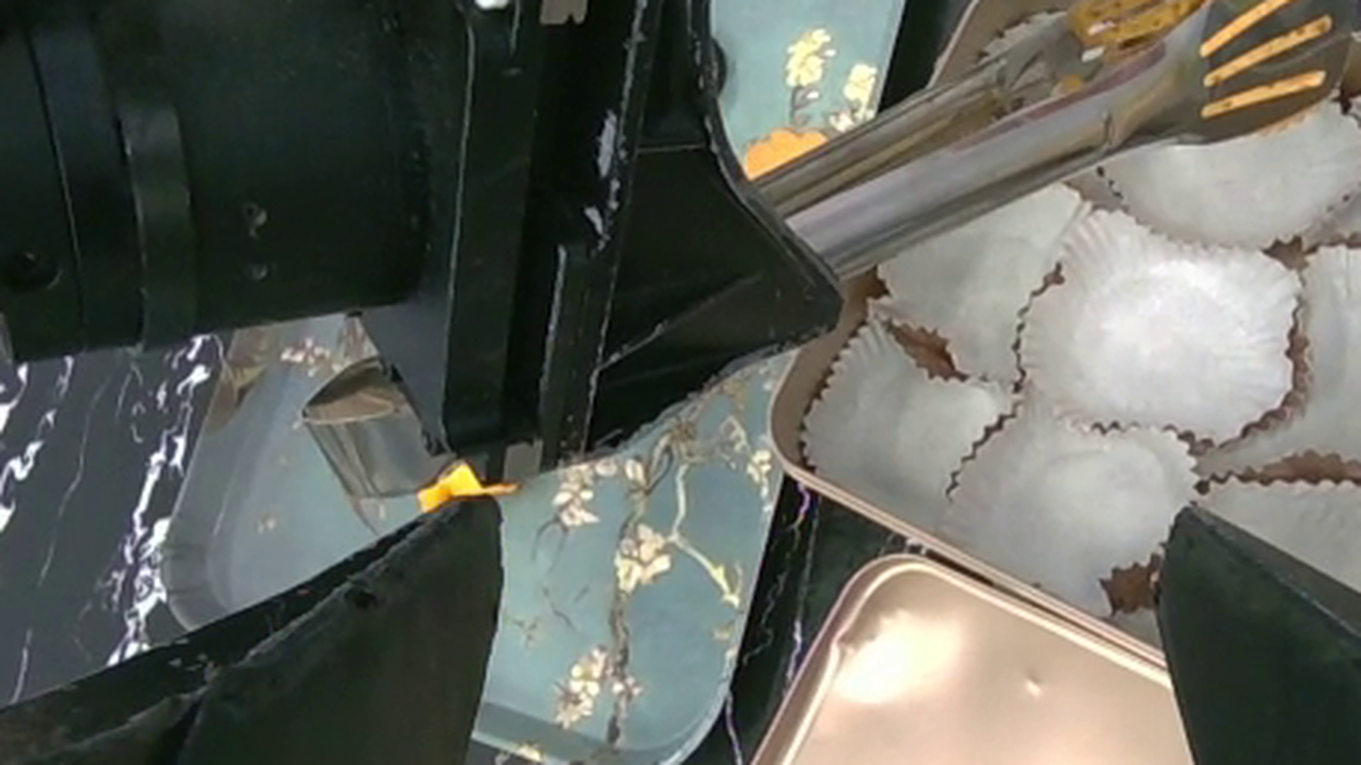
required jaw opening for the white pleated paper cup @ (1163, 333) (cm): 8.1
